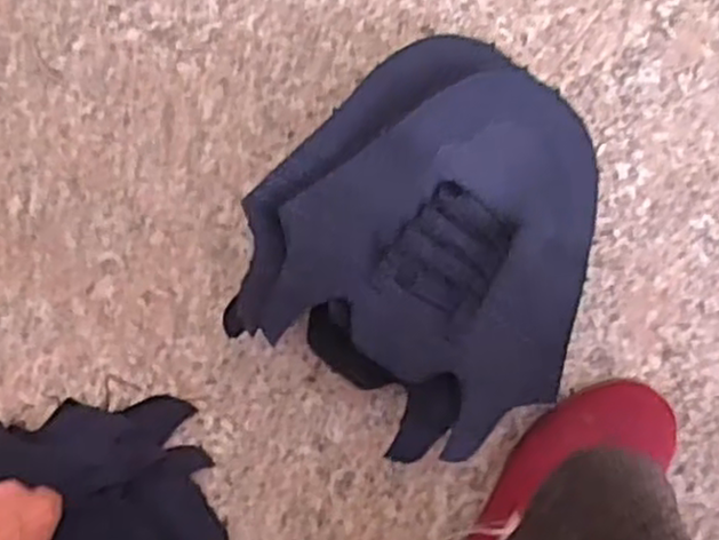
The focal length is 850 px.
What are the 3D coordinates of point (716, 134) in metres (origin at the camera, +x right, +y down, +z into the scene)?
(0.262, -0.099, 0.610)

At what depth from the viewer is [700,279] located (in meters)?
0.61

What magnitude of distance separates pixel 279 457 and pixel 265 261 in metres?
0.16

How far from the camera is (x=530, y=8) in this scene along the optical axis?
618 mm

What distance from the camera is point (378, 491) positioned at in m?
0.61

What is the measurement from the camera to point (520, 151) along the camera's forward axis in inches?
22.42

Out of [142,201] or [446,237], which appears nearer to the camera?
[446,237]

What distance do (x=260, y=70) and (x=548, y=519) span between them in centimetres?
38.1

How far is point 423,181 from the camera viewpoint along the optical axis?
1.828 ft

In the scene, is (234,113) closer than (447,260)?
No

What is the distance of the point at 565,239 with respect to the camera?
22.22 inches

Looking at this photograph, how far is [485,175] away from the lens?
1.845ft

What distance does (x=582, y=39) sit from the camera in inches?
24.29

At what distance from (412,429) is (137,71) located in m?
0.32

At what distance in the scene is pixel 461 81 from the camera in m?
0.57

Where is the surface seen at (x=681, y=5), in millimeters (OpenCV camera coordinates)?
(237, -195, 612)

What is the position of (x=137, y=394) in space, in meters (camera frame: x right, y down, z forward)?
(-0.157, 0.088, 0.619)

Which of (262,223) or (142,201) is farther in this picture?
(142,201)

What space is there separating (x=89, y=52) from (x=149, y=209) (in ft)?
0.41

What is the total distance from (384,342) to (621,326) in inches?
7.23

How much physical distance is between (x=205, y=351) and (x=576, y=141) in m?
0.30
